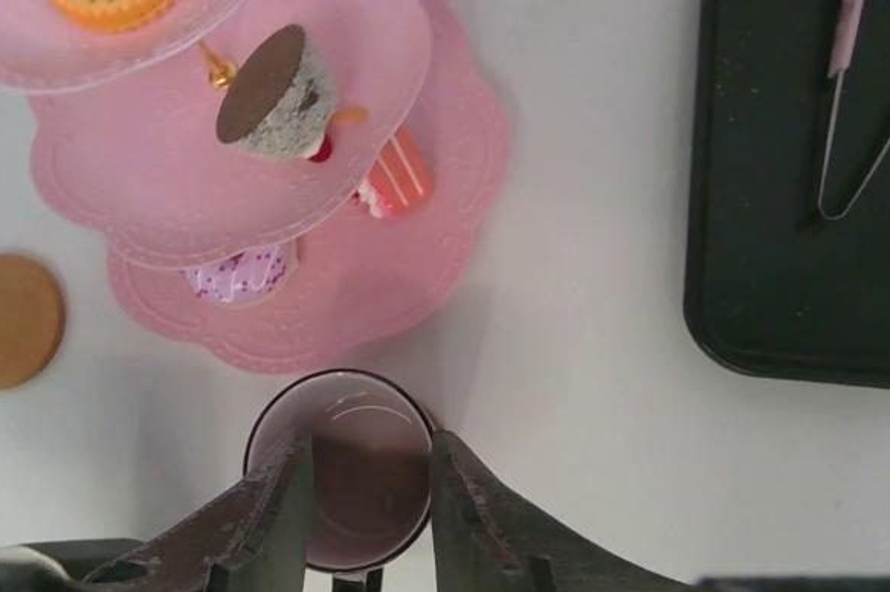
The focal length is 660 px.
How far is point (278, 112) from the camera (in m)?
0.254
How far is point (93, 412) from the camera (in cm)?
41.3
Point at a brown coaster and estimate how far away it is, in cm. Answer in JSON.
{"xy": [2, 321], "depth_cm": 42.7}
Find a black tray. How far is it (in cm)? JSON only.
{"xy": [873, 298], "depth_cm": 34.8}
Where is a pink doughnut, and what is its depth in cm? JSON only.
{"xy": [240, 281], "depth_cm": 37.2}
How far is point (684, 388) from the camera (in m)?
0.359
